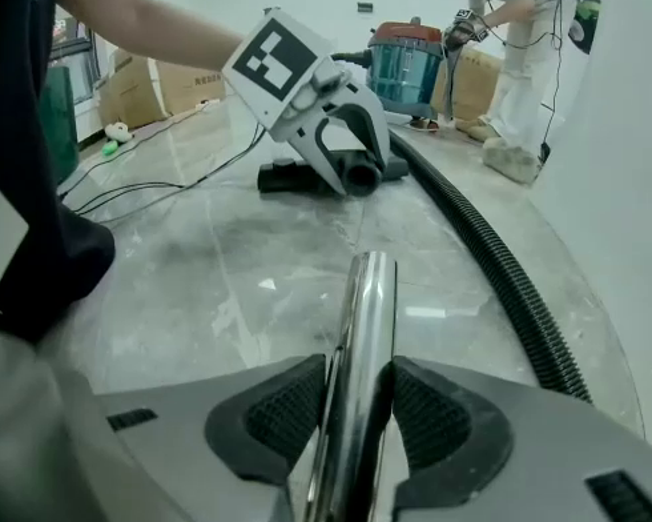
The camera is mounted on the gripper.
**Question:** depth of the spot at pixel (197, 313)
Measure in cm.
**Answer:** 16.6 cm

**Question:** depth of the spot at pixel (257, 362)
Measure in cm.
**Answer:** 14.1 cm

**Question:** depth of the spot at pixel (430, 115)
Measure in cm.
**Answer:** 60.6 cm

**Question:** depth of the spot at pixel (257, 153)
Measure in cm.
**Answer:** 40.4 cm

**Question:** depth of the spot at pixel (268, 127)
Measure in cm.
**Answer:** 15.8 cm

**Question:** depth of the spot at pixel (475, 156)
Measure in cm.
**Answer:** 49.2 cm

